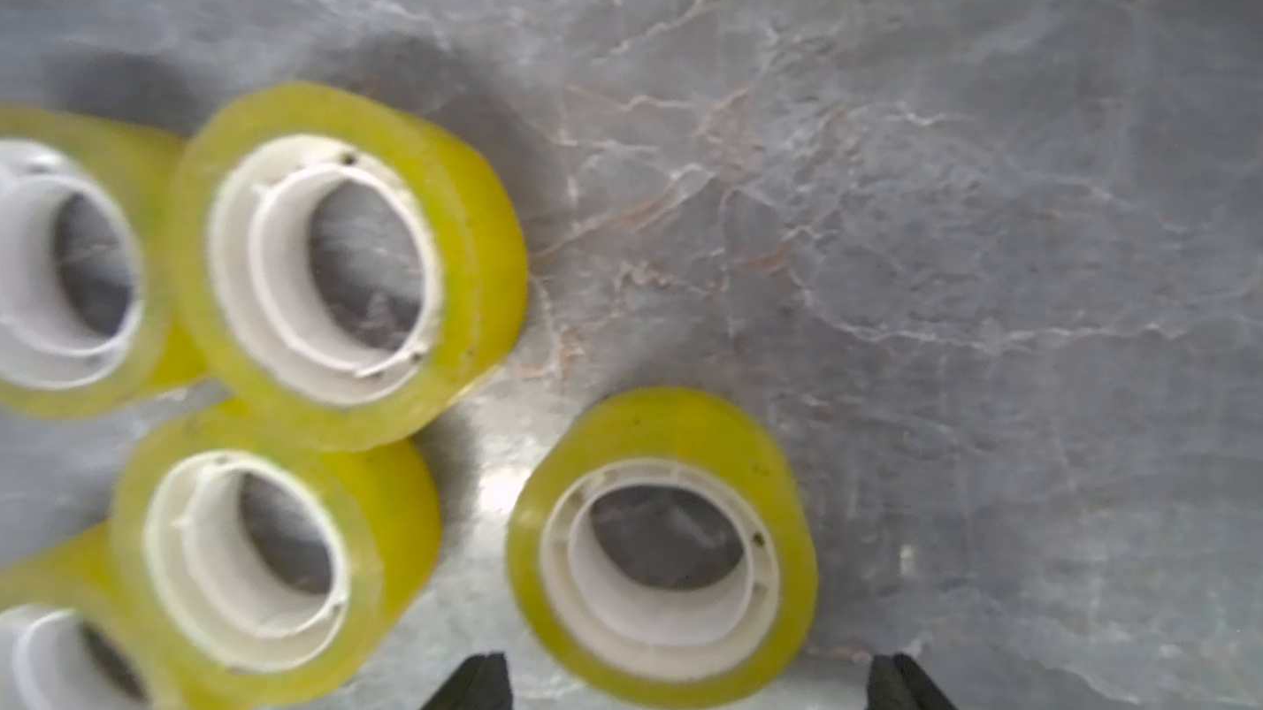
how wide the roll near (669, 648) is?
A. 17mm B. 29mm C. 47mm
C.

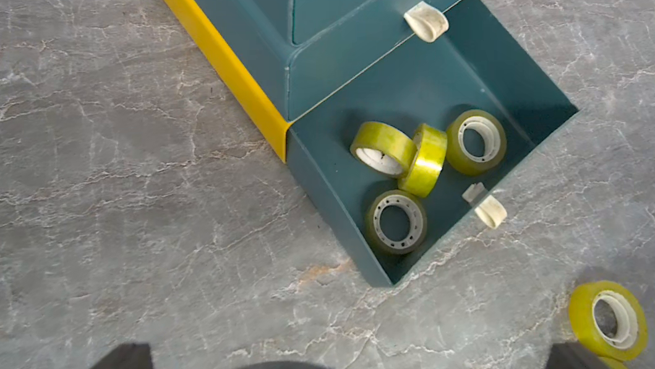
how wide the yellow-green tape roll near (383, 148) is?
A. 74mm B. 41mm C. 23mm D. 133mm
B.

